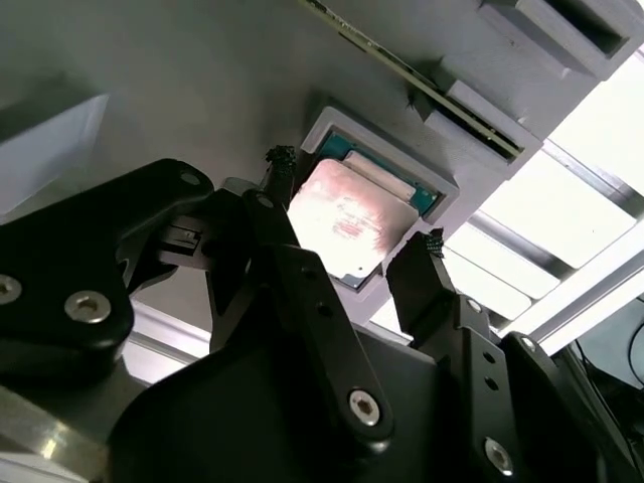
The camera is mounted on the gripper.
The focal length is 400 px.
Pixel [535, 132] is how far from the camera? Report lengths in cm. 14.2cm
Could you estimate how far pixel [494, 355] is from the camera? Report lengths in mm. 95mm
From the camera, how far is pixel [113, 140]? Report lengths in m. 0.151m
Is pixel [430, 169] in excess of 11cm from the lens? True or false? true
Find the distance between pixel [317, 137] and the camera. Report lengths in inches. 5.3in
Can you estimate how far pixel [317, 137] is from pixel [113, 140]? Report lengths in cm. 8.0cm
